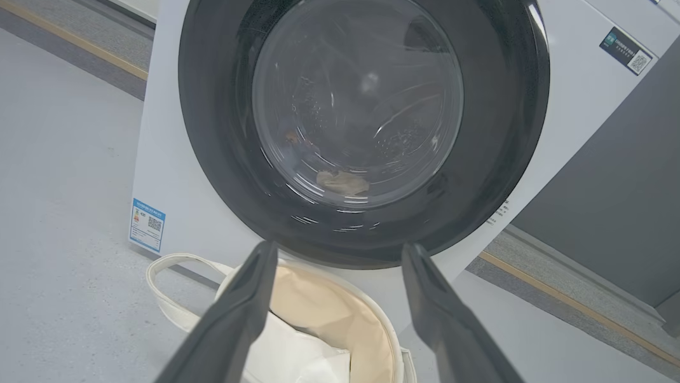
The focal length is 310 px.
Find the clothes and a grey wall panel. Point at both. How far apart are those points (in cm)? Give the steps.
Clothes: at (342, 182), depth ≈ 57.4 cm
Grey wall panel: at (662, 179), depth ≈ 137.3 cm
Gap in the image plane ≈ 147.0 cm
Depth gap = 137.3 − 57.4 = 79.9 cm
Total distance = √(gap in the image plane² + depth gap²) = √(147.0² + 79.9²) = 167.3 cm
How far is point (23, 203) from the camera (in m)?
0.647
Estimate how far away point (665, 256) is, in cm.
156.6
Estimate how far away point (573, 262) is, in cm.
167.4
